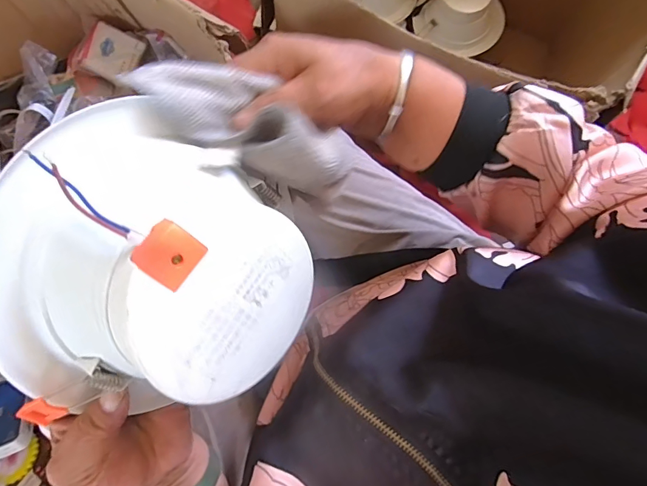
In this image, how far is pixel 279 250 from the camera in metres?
0.208

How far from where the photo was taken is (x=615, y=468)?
0.149m

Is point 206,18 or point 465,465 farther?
point 206,18

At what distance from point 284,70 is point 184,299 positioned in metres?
0.152

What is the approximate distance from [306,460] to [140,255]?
15.4 cm

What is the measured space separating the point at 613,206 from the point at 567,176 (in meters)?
0.042

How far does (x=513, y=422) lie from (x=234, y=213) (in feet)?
0.514

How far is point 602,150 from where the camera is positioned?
0.303 meters

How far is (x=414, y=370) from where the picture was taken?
0.231 meters

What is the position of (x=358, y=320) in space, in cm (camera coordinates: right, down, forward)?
(2.2, 4.8, 26.5)

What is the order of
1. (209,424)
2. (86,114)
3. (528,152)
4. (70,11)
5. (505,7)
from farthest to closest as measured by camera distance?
(505,7) → (70,11) → (209,424) → (528,152) → (86,114)

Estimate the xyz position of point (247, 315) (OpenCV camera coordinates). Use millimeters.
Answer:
(-37, 35, 203)

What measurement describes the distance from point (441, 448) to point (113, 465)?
178 millimetres

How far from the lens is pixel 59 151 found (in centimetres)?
18.5

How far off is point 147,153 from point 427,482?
0.711 feet

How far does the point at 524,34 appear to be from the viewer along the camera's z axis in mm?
950

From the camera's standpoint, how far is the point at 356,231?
43.6 cm

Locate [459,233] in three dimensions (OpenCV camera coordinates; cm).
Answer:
(14.4, -1.0, 45.1)

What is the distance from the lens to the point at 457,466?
200 millimetres

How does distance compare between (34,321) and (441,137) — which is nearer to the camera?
(34,321)

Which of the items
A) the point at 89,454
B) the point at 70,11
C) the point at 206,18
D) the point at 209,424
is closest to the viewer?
the point at 89,454

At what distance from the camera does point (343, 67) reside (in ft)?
0.840
